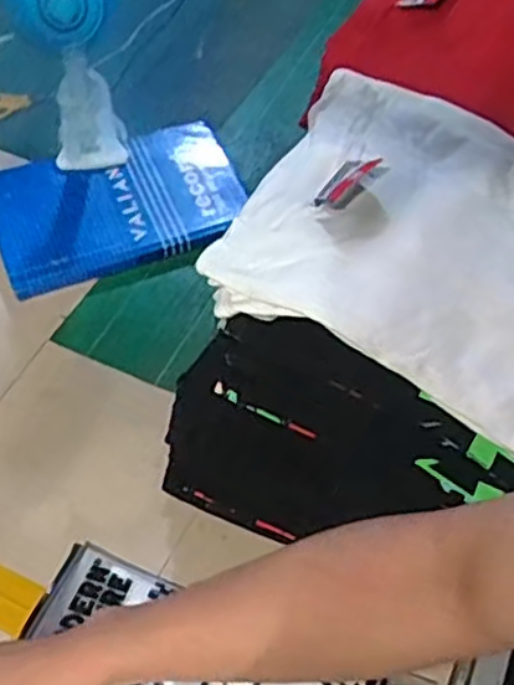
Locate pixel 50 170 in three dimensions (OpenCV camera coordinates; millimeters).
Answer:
(-240, -198, 936)

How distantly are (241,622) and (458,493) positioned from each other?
191 mm

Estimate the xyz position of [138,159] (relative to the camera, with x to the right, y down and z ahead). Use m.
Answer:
(-0.139, -0.214, 0.948)

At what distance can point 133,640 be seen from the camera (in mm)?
467

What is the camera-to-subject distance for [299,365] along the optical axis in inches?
21.32

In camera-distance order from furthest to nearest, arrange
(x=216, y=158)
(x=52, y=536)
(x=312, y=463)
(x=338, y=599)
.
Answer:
(x=216, y=158)
(x=52, y=536)
(x=312, y=463)
(x=338, y=599)

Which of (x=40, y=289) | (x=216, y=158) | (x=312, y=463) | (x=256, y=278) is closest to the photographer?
(x=256, y=278)

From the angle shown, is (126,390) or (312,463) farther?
(126,390)

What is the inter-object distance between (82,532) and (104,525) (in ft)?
0.067

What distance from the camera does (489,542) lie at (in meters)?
0.392

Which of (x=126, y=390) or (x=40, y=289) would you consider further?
(x=40, y=289)

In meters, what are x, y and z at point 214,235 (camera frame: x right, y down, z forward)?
(-0.048, -0.118, 0.893)

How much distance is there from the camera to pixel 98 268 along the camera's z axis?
2.858 feet

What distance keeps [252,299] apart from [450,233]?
147mm

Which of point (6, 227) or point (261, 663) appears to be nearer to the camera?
point (261, 663)

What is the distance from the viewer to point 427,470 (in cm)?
55.3

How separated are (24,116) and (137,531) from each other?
629mm

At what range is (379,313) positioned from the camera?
0.517 meters

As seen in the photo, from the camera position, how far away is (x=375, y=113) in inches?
24.44

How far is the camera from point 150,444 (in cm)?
73.1

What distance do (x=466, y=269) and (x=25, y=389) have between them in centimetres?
43.5

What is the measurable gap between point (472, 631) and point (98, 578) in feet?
1.120

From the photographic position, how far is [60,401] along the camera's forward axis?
746 millimetres
